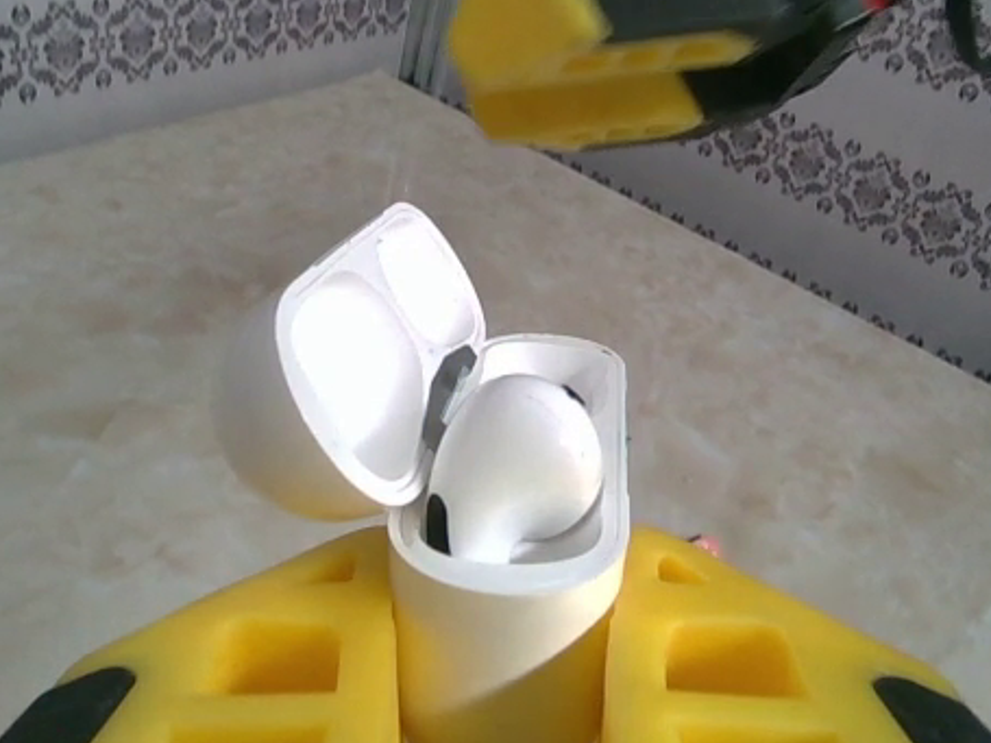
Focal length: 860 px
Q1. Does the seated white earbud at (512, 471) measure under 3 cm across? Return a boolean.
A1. True

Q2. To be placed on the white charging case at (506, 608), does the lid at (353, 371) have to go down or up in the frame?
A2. Down

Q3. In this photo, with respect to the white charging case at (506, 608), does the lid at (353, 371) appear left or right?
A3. Left

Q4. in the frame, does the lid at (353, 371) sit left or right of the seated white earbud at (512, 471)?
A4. Left

